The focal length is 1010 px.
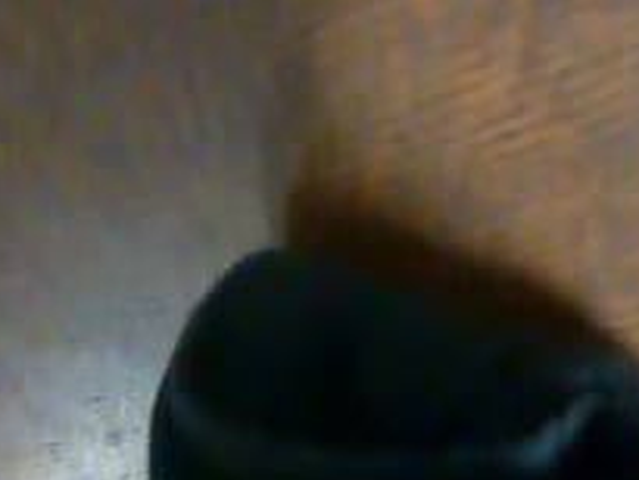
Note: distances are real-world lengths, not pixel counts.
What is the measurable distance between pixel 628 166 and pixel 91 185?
0.051 metres

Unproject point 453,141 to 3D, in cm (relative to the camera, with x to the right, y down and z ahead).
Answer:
(1.2, -0.8, 8.8)

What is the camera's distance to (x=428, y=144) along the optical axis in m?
0.088

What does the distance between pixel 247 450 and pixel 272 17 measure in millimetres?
39

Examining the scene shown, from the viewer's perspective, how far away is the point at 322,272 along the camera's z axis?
0.312ft

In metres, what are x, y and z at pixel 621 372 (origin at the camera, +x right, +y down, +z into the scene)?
(0.028, 0.012, 0.091)

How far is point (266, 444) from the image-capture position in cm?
9.5

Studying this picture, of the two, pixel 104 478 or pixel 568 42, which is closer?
pixel 568 42

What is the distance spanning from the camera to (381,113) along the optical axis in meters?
0.088

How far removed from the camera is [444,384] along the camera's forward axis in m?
0.092

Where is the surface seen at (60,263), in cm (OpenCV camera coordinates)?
(-2.6, 0.3, 10.8)

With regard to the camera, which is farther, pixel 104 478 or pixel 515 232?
pixel 104 478

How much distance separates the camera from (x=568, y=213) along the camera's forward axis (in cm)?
8.7

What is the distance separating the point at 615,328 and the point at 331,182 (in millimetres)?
29

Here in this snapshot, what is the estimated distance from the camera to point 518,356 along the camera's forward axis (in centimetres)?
9.1

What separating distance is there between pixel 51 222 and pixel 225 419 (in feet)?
0.089

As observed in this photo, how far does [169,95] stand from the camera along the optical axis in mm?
94

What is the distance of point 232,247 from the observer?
10.1 cm

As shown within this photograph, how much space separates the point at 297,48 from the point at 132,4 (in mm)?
15

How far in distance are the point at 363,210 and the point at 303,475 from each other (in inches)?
1.00
